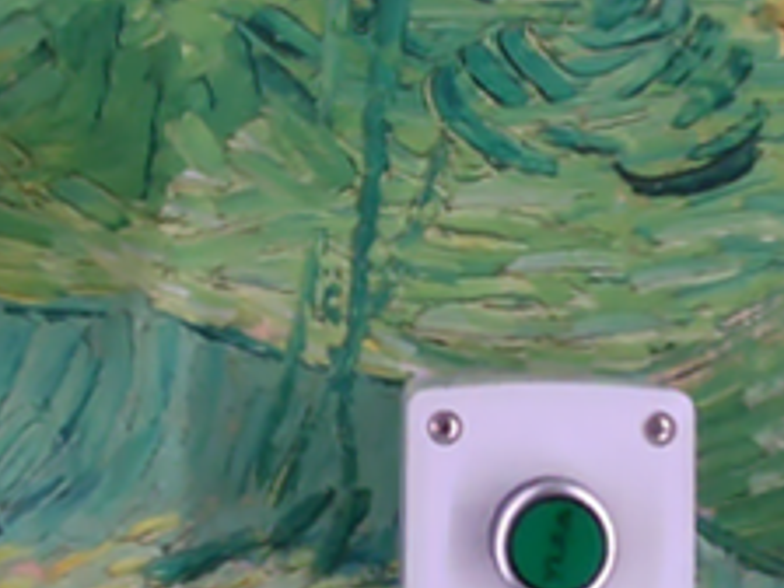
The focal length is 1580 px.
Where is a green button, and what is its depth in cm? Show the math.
Pixel: (554, 533)
Opposite edges: (505, 546), (607, 546)
Size in pixels = 607 - 505 = 102 px
Physical size: about 2.4 cm
Depth = focal length * physical size / size in pixels = 1580 * 2.4 / 102 = 37.2 cm
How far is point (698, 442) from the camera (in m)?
0.457
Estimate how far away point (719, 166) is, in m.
0.457
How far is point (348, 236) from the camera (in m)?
0.454
